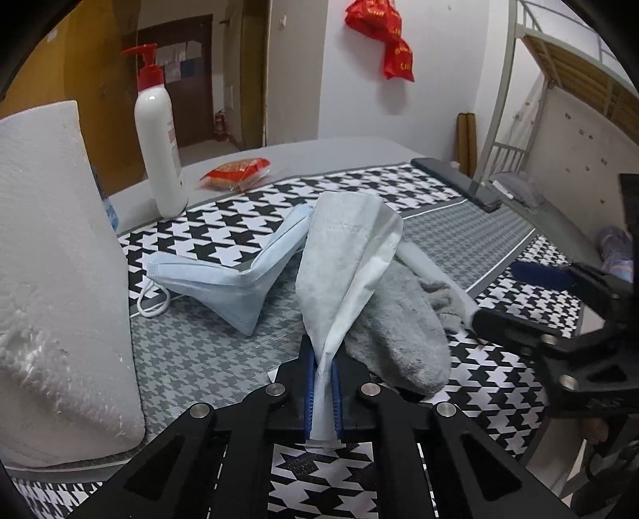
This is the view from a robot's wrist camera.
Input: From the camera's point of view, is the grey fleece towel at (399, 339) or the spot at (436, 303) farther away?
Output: the spot at (436, 303)
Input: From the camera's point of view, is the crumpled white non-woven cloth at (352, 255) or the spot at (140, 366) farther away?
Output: the spot at (140, 366)
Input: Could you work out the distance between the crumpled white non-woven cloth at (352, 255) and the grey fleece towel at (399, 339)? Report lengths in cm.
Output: about 5.6 cm
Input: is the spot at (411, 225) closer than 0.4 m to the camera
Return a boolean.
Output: true
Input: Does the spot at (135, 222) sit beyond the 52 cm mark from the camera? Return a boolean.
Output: false
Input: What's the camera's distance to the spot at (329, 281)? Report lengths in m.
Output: about 0.098 m
